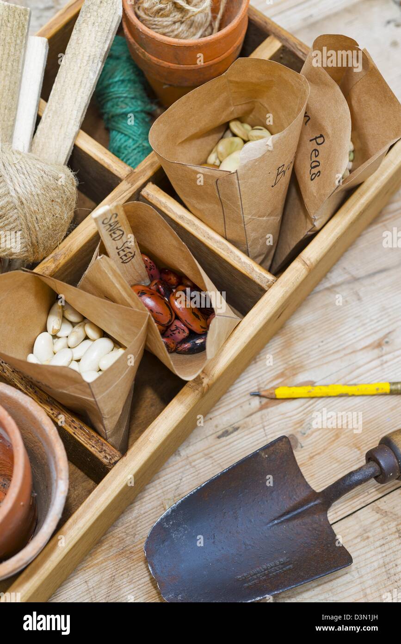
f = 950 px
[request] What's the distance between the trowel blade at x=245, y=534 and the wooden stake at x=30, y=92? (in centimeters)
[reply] About 28.8 centimeters
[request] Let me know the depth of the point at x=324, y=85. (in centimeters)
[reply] About 53.4 centimeters
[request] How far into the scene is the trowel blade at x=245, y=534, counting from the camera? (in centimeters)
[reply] About 55.6 centimeters
